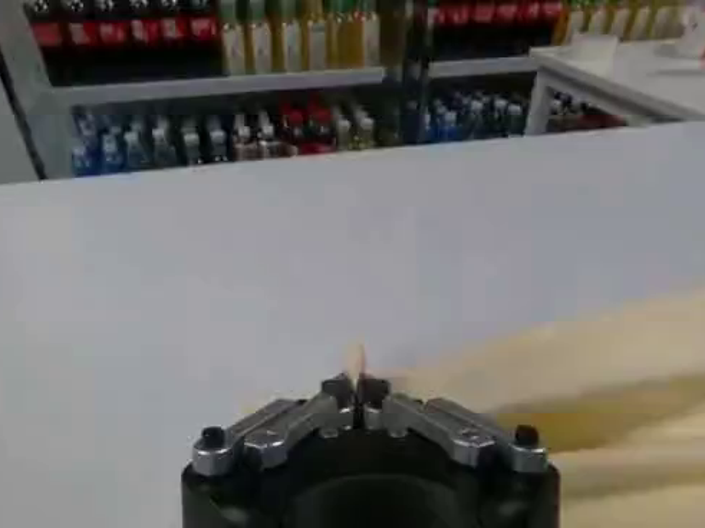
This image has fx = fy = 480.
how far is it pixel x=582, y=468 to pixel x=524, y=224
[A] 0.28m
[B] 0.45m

[A]

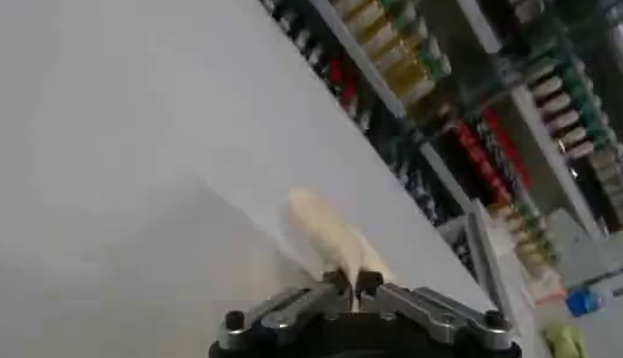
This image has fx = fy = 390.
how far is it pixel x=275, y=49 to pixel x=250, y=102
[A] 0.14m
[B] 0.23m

[A]

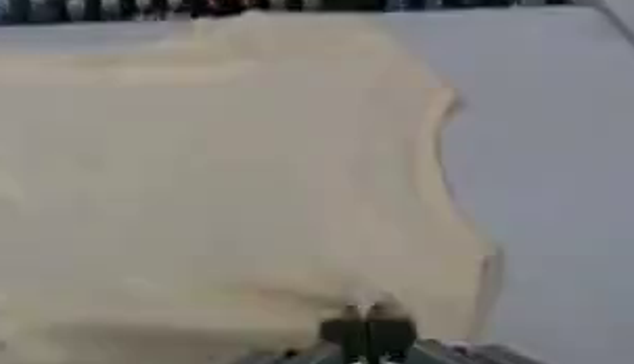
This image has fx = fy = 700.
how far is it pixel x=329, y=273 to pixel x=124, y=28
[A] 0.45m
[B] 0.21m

[A]

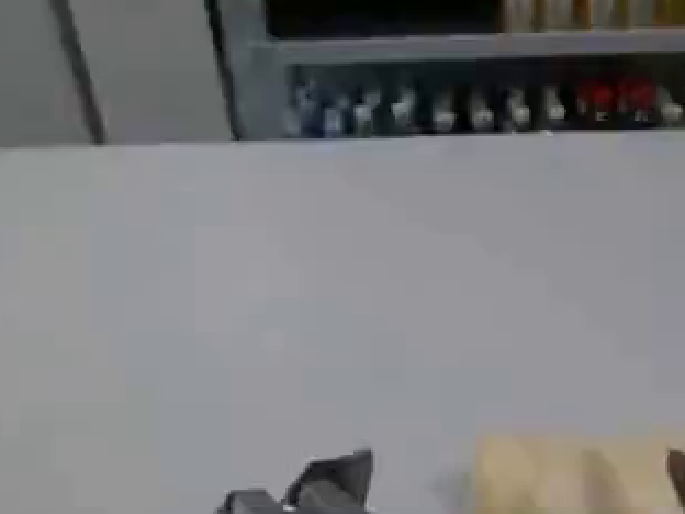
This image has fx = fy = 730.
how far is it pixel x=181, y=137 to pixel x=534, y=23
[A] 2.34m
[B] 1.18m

[B]

